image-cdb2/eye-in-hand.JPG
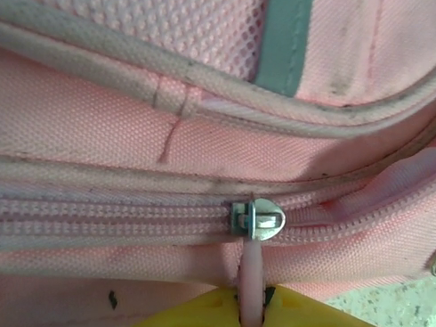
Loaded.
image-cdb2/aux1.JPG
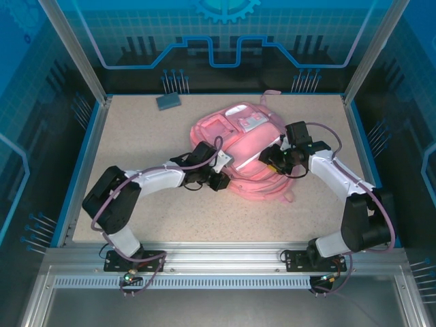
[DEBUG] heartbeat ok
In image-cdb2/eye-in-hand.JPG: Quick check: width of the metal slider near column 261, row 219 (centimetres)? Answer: 1.3
